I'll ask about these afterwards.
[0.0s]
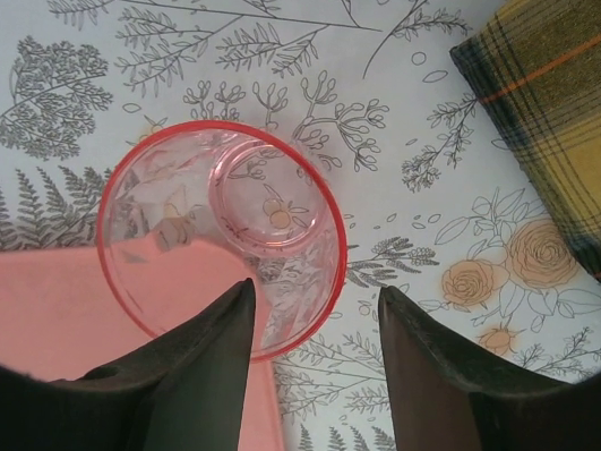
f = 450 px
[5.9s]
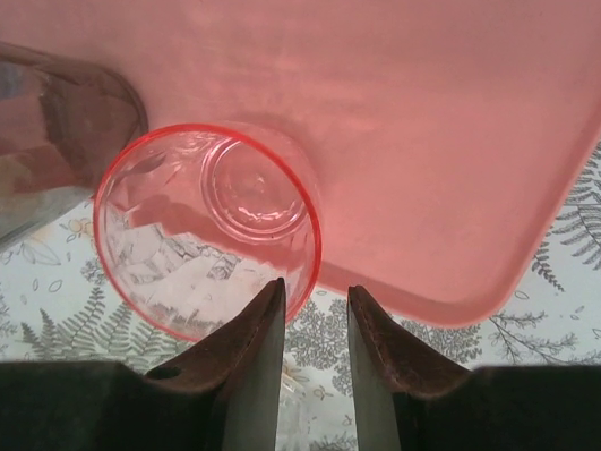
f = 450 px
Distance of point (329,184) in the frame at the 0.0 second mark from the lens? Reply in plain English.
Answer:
Relative to the camera, point (329,184) in the frame at the 0.0 second mark sits at a depth of 22.6 cm.
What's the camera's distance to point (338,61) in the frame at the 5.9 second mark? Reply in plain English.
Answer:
The camera is separated from point (338,61) in the frame at the 5.9 second mark by 21.9 cm.
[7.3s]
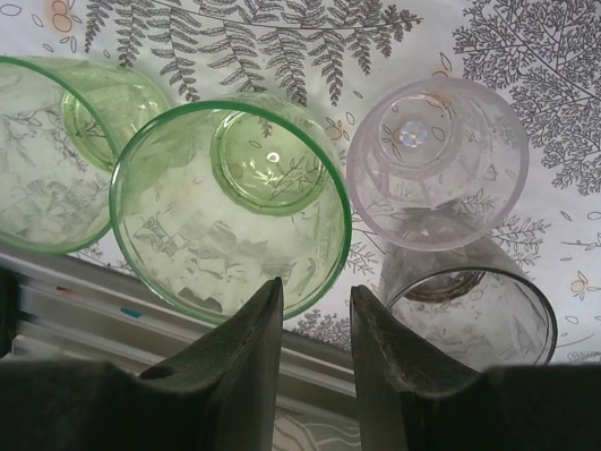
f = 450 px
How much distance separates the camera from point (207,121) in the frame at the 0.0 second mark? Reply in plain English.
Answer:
Point (207,121) in the frame at the 0.0 second mark has a depth from the camera of 22.2 cm.
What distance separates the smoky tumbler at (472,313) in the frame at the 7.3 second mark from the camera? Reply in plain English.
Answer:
Seen from the camera, the smoky tumbler at (472,313) in the frame at the 7.3 second mark lies at a depth of 25.2 cm.
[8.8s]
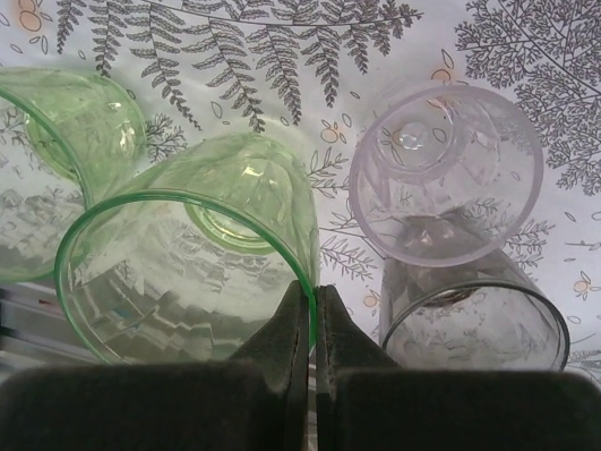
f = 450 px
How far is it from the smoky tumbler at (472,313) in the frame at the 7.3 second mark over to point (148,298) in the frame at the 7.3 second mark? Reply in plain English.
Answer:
The vector from the smoky tumbler at (472,313) in the frame at the 7.3 second mark to point (148,298) in the frame at the 7.3 second mark has a length of 19.7 cm.
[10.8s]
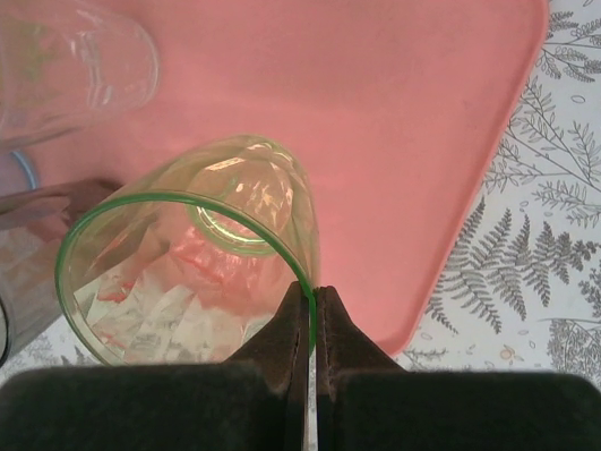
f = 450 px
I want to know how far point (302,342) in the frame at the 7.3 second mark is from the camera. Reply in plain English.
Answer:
Point (302,342) in the frame at the 7.3 second mark has a depth from the camera of 28.4 cm.
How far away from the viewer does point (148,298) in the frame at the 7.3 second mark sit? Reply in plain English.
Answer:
Point (148,298) in the frame at the 7.3 second mark is at a depth of 28.3 cm.
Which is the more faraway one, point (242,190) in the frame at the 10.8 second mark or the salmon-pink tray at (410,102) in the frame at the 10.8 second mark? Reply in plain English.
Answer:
Between point (242,190) in the frame at the 10.8 second mark and the salmon-pink tray at (410,102) in the frame at the 10.8 second mark, the object deeper in the scene is the salmon-pink tray at (410,102) in the frame at the 10.8 second mark.
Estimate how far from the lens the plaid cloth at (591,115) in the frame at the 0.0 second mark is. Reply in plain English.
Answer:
The plaid cloth at (591,115) in the frame at the 0.0 second mark lies at roughly 16.7 cm from the camera.
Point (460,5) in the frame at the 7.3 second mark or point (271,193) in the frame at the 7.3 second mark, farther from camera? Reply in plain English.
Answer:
Of the pair point (460,5) in the frame at the 7.3 second mark and point (271,193) in the frame at the 7.3 second mark, the one farther out is point (271,193) in the frame at the 7.3 second mark.
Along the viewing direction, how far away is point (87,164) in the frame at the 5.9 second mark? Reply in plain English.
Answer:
From the lens, point (87,164) in the frame at the 5.9 second mark is about 18.9 cm away.
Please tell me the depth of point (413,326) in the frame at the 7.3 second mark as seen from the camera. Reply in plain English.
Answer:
Relative to the camera, point (413,326) in the frame at the 7.3 second mark sits at a depth of 26.6 cm.
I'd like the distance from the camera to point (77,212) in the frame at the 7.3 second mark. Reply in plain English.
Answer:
The depth of point (77,212) in the frame at the 7.3 second mark is 19.4 cm.
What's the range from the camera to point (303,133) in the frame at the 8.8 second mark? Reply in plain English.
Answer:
The camera sees point (303,133) in the frame at the 8.8 second mark at a depth of 21.4 cm.
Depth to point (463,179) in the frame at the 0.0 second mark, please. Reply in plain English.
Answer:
By my estimate, point (463,179) in the frame at the 0.0 second mark is 21.6 cm from the camera.
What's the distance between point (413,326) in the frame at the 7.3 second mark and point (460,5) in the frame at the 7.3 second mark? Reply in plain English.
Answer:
The distance separating point (413,326) in the frame at the 7.3 second mark and point (460,5) in the frame at the 7.3 second mark is roughly 17.4 cm.
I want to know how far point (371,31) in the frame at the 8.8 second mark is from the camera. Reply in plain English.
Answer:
Measured from the camera, point (371,31) in the frame at the 8.8 second mark is 19.2 cm away.
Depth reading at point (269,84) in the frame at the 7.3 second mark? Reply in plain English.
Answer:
The distance from the camera to point (269,84) in the frame at the 7.3 second mark is 22.0 cm.
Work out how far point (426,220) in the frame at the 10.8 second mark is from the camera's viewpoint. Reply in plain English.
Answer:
Looking through the camera, point (426,220) in the frame at the 10.8 second mark is about 29.1 cm away.
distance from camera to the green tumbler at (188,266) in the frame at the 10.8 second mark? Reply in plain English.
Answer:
From the lens, the green tumbler at (188,266) in the frame at the 10.8 second mark is about 18.0 cm away.
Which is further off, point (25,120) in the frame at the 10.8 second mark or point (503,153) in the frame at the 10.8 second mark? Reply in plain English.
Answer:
From the camera's viewpoint, the farther of point (25,120) in the frame at the 10.8 second mark and point (503,153) in the frame at the 10.8 second mark is point (503,153) in the frame at the 10.8 second mark.
